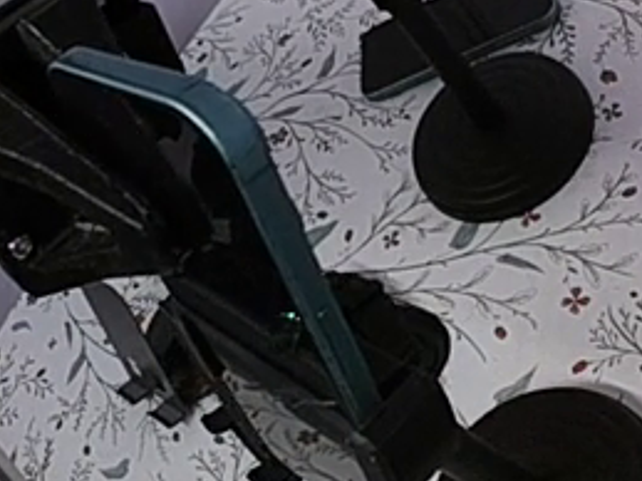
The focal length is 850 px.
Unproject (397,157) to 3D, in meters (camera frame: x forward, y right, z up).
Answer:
(0.530, 0.048, 0.052)

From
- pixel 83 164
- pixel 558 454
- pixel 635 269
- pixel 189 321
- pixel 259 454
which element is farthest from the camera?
pixel 259 454

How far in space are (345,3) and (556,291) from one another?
0.330 m

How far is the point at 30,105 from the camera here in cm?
19.7

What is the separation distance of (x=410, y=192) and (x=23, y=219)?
0.325 meters

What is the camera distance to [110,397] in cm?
57.3

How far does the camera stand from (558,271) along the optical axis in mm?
419

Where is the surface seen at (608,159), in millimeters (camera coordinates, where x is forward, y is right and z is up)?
(435, 154, 42)

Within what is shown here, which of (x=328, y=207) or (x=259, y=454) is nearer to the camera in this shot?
(x=259, y=454)

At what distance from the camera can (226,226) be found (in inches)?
6.49

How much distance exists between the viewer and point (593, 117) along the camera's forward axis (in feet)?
1.483

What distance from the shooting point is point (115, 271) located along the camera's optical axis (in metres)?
0.195

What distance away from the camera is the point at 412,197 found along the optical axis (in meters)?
0.506

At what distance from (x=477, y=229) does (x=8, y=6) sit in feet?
1.018

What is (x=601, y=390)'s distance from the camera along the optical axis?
37.4 centimetres

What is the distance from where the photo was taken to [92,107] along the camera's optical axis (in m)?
0.174

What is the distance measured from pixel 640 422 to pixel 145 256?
0.256 m

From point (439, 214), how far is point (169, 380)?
19.1 cm

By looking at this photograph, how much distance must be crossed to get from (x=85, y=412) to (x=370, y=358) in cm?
45.1

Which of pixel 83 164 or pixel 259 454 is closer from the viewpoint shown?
pixel 83 164

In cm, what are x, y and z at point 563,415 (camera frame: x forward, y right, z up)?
(36.7, 10.9, -8.0)

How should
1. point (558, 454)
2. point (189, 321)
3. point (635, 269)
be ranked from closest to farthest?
1. point (189, 321)
2. point (558, 454)
3. point (635, 269)
